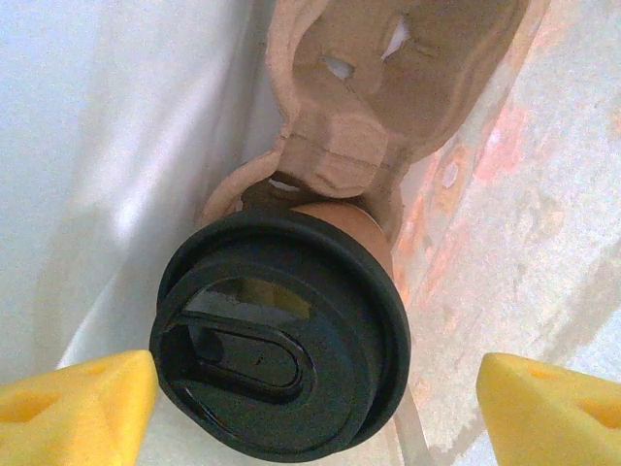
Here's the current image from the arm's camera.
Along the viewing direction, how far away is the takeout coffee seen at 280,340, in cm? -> about 10.8 cm
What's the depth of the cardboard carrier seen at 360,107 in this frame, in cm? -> about 15.9 cm
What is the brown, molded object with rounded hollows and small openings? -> It is a cardboard drink carrier.
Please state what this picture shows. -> The picture shows a disposable cup with a black lid seated in a brown molded cardboard carrier, with yellow gripper fingers at the lower edges.
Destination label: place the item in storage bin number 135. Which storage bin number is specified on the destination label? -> The label specifies storage bin number 135.
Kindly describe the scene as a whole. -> A cup with a black lid sits in one end of a brown cardboard carrier, viewed from above. A pale grey surface lies to the left, and a light surface with faded reddish patches lies to the right. Two yellow gripper fingers extend into view from the lower left and lower right.
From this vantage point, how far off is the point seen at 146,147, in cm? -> about 20.9 cm
